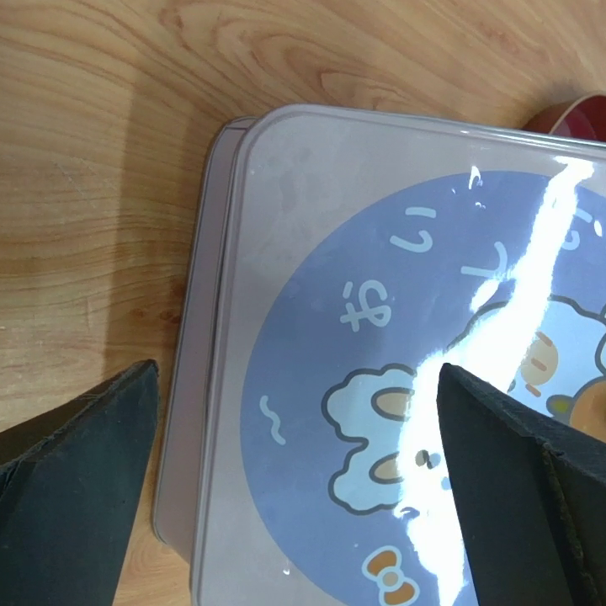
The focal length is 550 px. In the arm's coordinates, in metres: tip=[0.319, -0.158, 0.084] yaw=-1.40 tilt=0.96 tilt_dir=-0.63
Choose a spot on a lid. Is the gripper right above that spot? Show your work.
Lid: pixel (512, 328)
Where the gripper would land: (274, 369)
Error right in the image ≈ 0.074 m
Error up in the image ≈ 0.005 m
Image right, in the arm's axes = (cos(yaw), sin(yaw)) = (cos(-1.40), sin(-1.40)) = (0.170, -0.985)
Image up, in the arm's axes = (-sin(yaw), cos(yaw)) = (0.985, 0.170)
Move = error right * image right + error up * image up = 0.074 * (0.170, -0.985) + 0.005 * (0.985, 0.170) = (0.018, -0.072) m
New position = tip + move = (0.319, -0.158) + (0.018, -0.072) = (0.337, -0.230) m
Length of the move = sqrt(0.018^2 + (-0.072)^2) = 0.074 m
Lined up (within 0.02 m)? 0.074 >= 0.02, so no
